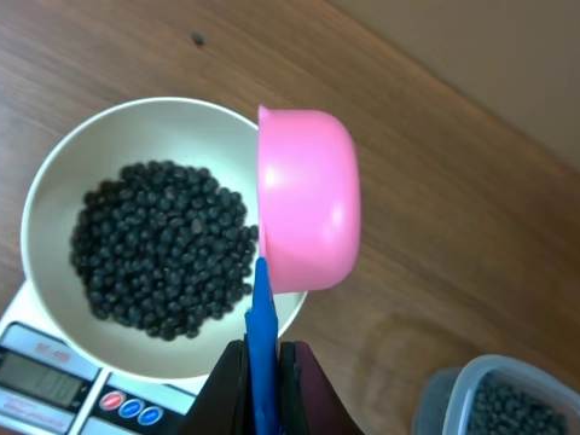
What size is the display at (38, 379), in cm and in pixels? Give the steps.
True size ≈ 5.0 cm
Opposite edges: (1, 366), (75, 393)
Apparent size = sqrt((75 - 1)^2 + (393 - 366)^2) = 79 px
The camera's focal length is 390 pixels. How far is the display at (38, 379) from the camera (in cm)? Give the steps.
Depth = focal length * true size / apparent size = 390 * 5.0 / 79 = 24.7 cm
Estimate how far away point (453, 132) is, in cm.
45.2
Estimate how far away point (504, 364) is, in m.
0.319
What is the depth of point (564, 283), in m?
0.459
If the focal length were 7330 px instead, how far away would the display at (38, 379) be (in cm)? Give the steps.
Depth = focal length * true size / apparent size = 7330 * 5.0 / 79 = 463.9 cm
